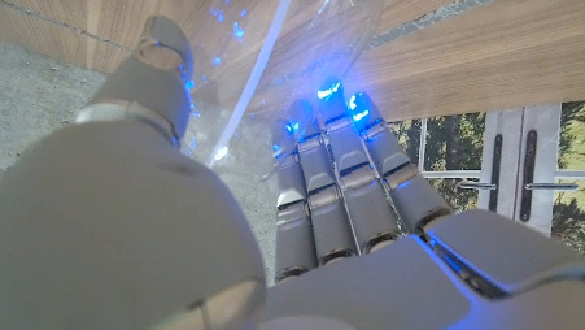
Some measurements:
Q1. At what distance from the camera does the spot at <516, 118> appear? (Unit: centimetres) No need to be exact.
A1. 41cm

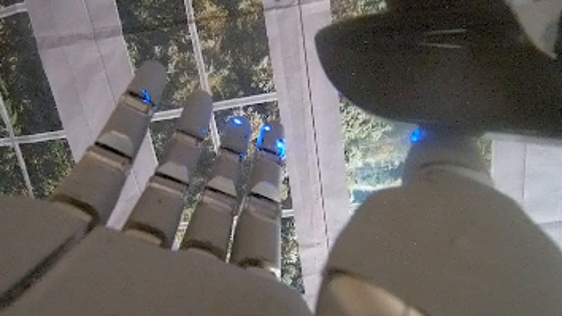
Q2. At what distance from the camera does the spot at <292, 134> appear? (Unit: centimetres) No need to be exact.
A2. 60cm

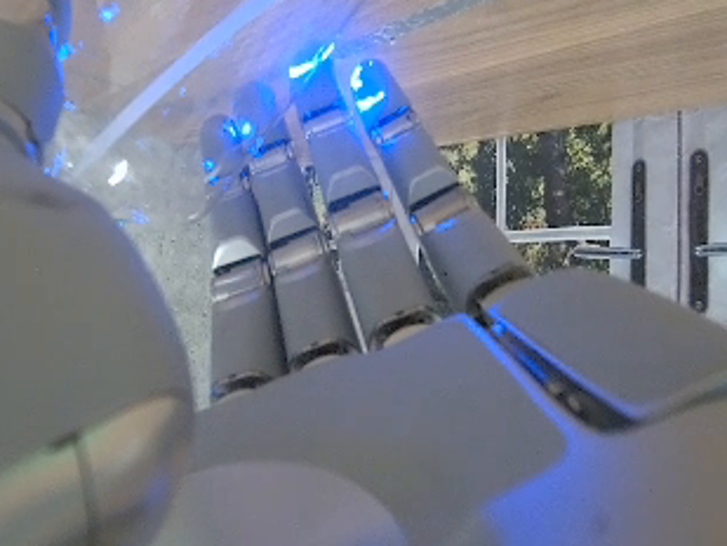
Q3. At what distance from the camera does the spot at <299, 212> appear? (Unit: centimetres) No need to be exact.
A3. 13cm

